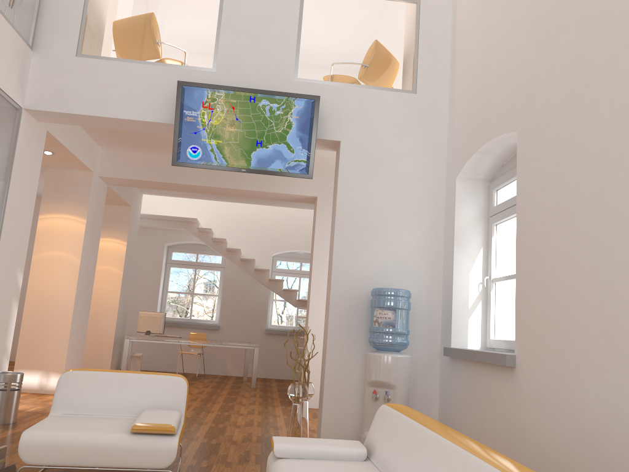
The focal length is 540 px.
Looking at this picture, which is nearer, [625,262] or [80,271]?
[625,262]

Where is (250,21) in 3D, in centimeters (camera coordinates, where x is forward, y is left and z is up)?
(572, 67, 225)

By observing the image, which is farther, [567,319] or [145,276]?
[145,276]

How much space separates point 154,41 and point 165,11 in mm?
355

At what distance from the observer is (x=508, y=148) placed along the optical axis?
4.70 meters

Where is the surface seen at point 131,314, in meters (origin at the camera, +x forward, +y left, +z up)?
(11.29, 3.79, -1.62)

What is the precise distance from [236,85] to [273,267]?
685 cm

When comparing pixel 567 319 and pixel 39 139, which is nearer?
pixel 567 319

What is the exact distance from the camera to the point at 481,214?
5.28 m

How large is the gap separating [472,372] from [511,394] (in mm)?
730

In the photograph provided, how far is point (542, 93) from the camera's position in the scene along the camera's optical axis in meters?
3.69

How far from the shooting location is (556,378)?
10.5ft

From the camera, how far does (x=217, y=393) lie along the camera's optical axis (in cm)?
838

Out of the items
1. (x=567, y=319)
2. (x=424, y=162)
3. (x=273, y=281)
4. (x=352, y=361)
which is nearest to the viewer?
(x=567, y=319)

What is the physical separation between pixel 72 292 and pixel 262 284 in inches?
176

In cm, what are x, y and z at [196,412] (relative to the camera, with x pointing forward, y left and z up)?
(649, 140, -210)

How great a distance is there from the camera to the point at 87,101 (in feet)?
17.8

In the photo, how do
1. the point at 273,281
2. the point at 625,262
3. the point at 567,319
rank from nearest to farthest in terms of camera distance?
the point at 625,262
the point at 567,319
the point at 273,281

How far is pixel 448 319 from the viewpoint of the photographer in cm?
517

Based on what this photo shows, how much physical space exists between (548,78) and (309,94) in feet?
8.59

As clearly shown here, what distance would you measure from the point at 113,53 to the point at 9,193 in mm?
1723

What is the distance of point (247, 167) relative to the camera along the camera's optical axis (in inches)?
212

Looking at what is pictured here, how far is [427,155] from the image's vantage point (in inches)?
223
